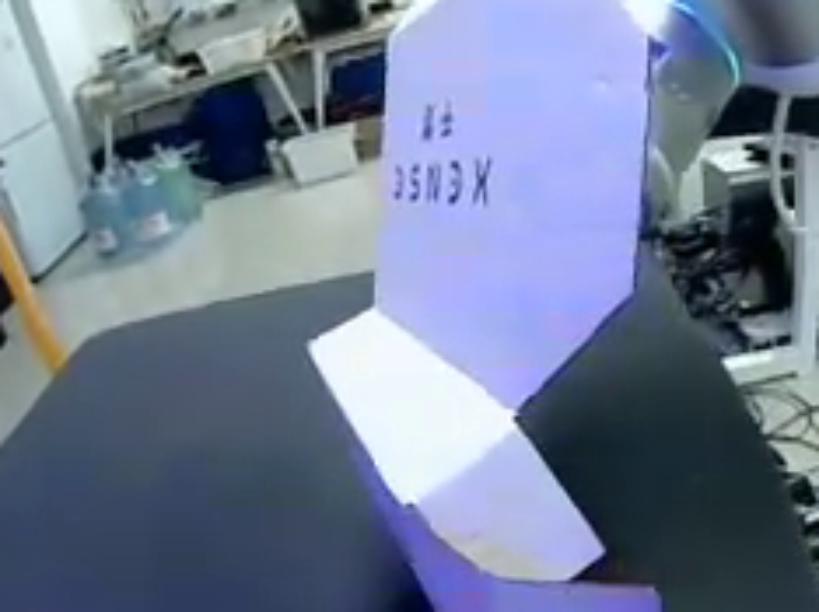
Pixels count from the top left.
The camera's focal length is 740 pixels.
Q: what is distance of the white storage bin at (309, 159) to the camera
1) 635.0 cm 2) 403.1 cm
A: 2
